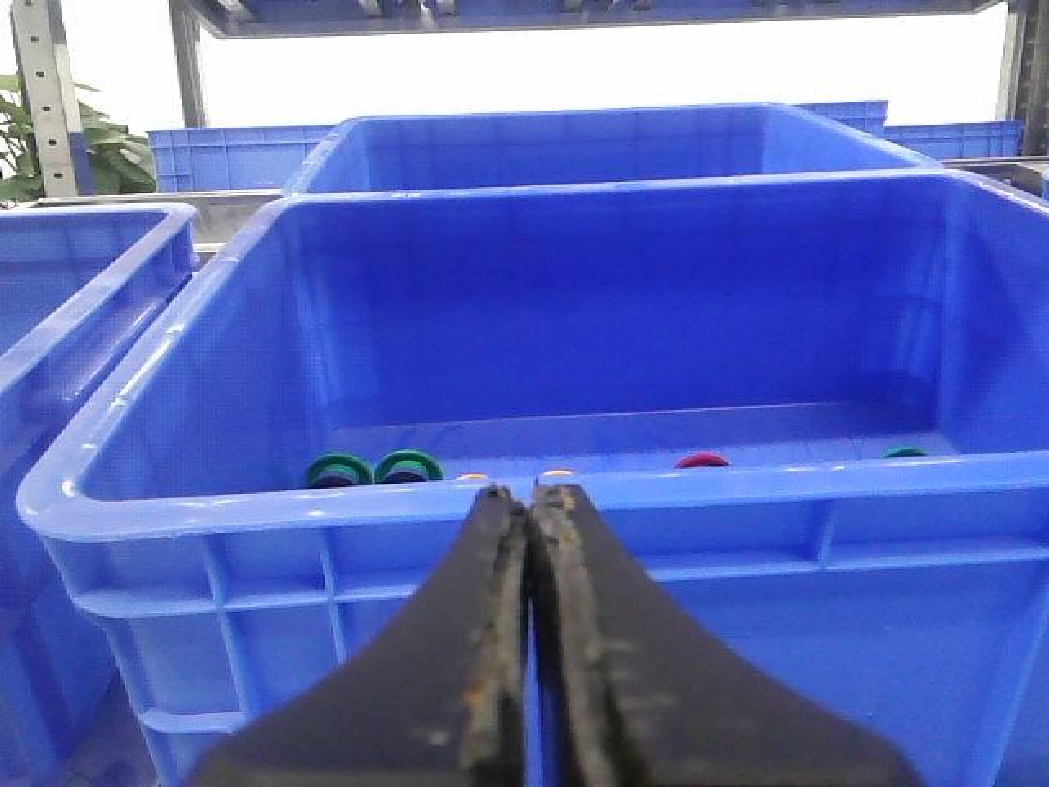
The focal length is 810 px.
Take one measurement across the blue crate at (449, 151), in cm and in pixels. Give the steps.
True span ~ 42.3 cm
Edge pixels: (310, 157), (869, 136)
Span in the image = sqrt((869 - 310)**2 + (157 - 136)**2) = 559 px
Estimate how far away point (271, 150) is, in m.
1.376
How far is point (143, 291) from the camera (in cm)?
38.7
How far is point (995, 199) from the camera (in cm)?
45.5
